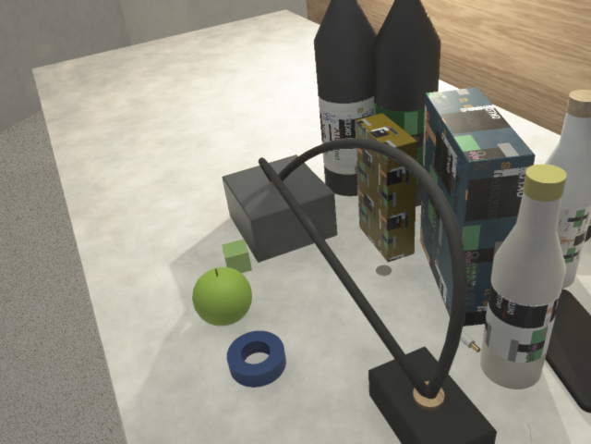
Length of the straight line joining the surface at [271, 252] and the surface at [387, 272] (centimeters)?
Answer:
Straight line: 15.8 centimetres.
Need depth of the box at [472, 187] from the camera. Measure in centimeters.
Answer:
I'd estimate 51.4 centimetres.
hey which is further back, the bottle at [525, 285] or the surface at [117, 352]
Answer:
My answer is the surface at [117, 352].
